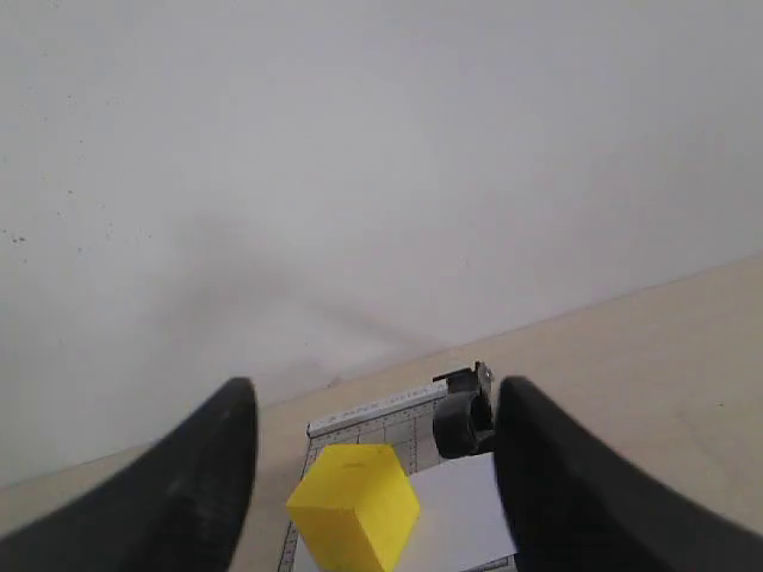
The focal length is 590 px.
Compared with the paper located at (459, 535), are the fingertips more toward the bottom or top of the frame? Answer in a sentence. The fingertips are closer to the top edge than the paper located at (459, 535).
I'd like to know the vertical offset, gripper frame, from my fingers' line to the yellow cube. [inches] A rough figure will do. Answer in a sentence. The gripper-frame vertical offset from the gripper line to the yellow cube comes out to 8 in down.
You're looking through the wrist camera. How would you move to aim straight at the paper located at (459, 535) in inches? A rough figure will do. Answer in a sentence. The in-plane displacement between the gripper axis and the paper amounts to 2 in right and 10 in down.
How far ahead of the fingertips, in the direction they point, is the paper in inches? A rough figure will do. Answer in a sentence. Measured along the approach axis, the fingertips are short of the paper by 8 in.
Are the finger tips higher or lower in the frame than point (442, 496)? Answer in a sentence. The finger tips are higher in the frame.
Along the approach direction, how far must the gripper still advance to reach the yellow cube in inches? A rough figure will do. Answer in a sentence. Only counting the approach direction, the yellow cube is forward of the fingertip plane by 8 in.
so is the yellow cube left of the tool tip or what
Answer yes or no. yes
